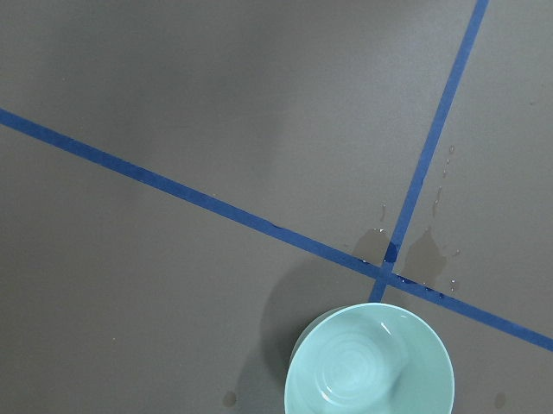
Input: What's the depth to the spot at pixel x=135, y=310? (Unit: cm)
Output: approximately 29.5 cm
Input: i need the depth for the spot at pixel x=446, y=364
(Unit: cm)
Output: approximately 27.9 cm
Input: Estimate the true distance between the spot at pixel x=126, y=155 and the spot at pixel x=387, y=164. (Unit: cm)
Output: approximately 20.2 cm
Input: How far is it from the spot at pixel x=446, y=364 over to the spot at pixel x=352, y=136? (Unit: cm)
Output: approximately 18.1 cm
